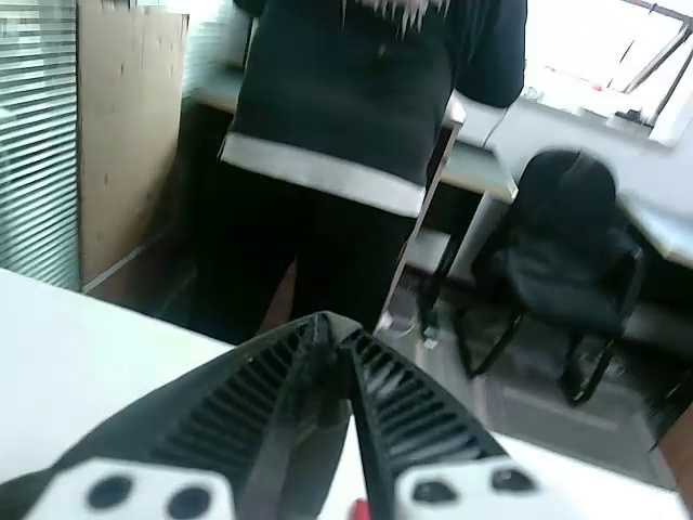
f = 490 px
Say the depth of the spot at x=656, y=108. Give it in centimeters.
214.0cm
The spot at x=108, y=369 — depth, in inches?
21.6in
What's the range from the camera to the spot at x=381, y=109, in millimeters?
909mm
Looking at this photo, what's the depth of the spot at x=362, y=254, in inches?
41.4in
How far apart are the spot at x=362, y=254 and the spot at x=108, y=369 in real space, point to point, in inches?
23.5in
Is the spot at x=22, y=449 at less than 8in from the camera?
no
